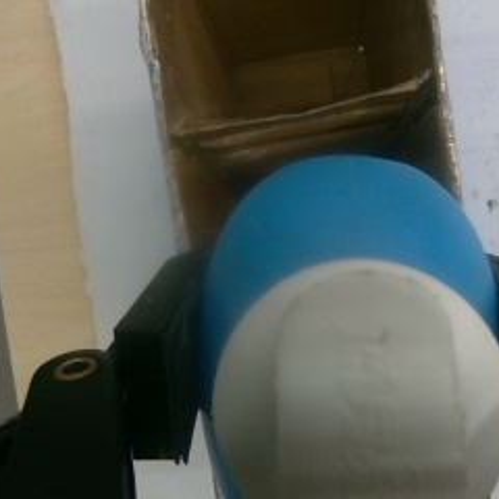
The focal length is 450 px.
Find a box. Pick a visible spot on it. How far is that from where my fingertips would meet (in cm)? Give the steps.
Where the fingertips would meet: at (330, 279), depth ≈ 11.4 cm
Box: at (292, 77), depth ≈ 33.0 cm
Forward = object depth - fingertip depth = 33.0 - 11.4 = 21.6 cm
Right of the fingertips ≈ -0.9 cm
Down from the fingertips ≈ -13.3 cm
Distance = sqrt(forward^2 + right^2 + down^2) = sqrt(21.6^2 + (-0.9)^2 + (-13.3)^2) = 25.4 cm
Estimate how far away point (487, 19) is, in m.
0.323
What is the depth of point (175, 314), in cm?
7.9
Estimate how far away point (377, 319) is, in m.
0.062
